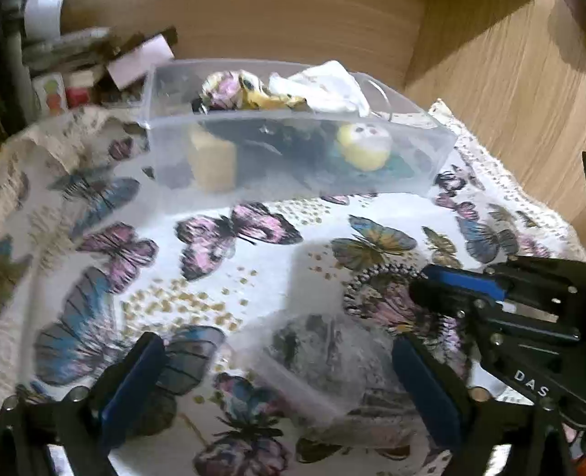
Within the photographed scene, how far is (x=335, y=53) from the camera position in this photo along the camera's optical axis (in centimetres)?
38.7

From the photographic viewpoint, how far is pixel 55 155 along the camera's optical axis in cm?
15.5

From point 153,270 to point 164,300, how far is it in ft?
0.07

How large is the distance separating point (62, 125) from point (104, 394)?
0.758 ft

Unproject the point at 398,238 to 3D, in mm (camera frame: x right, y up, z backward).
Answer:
(82, 0, -206)

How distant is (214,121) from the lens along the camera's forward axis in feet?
0.45

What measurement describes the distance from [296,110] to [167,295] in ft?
0.42

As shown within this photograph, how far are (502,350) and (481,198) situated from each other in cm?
27.9

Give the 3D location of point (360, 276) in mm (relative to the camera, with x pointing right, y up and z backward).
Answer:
(42, -24, -170)

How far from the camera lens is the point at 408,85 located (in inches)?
18.15

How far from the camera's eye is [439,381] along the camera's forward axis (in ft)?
0.23

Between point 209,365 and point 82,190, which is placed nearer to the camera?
point 209,365

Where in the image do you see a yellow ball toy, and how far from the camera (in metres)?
(364, 144), 0.193 metres

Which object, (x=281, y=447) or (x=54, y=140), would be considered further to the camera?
(x=54, y=140)

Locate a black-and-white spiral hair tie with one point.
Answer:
(374,281)

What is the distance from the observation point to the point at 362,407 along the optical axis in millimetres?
108

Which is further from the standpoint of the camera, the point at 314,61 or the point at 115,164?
the point at 314,61

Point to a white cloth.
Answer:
(324, 84)

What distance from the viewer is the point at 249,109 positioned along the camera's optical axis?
14.7cm

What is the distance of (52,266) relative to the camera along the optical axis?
120mm

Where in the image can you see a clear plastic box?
(291, 154)
